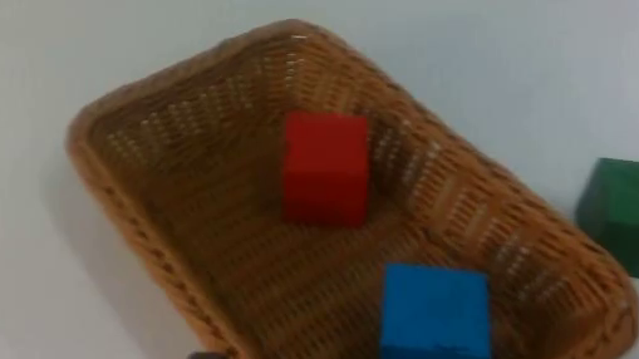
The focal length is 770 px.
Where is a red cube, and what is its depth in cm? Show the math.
Pixel: (324, 167)
Edge pixels: (323, 225), (327, 113)
Size in the image = √((327 - 323)² + (225 - 113)²) = 112 px
Actual size ≈ 6.9 cm
Distance from the camera = focal length × actual size / size in the image = 770 × 6.9 / 112 = 47.4 cm
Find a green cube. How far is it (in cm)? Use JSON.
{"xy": [617, 200], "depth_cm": 44.0}
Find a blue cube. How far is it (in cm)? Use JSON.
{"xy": [434, 328], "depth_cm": 37.4}
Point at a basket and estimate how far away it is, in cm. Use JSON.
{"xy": [175, 70], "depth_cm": 49.6}
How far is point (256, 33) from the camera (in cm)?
51.8
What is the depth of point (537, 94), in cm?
56.4
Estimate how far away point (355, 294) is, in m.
0.45
